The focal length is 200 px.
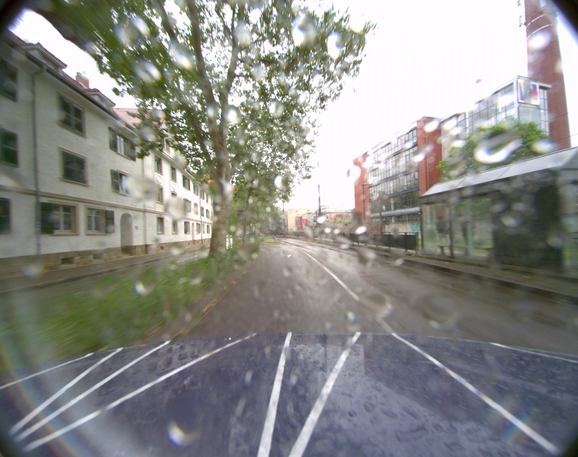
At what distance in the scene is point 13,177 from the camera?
8.86 meters

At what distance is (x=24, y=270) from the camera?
29.8 feet

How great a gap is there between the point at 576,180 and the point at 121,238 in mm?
22898

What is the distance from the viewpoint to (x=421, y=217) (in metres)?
8.87

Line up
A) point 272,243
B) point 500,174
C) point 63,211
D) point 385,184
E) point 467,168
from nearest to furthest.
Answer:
point 500,174, point 63,211, point 467,168, point 272,243, point 385,184

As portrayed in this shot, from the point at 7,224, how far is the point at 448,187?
18.4m

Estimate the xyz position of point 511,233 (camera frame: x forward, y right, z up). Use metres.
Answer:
(5.76, 6.30, -0.09)

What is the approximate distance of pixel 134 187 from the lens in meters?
16.3

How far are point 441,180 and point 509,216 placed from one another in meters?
30.9

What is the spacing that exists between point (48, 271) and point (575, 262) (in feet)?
63.1

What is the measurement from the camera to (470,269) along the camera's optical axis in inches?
264

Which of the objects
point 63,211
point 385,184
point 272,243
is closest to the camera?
point 63,211

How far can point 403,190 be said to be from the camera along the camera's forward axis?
3429cm

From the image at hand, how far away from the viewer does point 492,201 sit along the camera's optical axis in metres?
6.21

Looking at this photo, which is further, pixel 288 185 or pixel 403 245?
pixel 288 185

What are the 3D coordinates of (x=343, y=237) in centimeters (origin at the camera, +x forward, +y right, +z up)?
(1883, 491, -61)

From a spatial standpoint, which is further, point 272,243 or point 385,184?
point 385,184

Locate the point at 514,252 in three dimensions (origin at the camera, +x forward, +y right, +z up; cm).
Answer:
(573, 635, -62)

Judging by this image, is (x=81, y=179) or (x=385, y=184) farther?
(x=385, y=184)

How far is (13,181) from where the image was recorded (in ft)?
29.0

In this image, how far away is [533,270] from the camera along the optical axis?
5.35 meters

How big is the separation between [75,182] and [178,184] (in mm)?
12775

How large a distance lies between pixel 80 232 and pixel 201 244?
2086cm
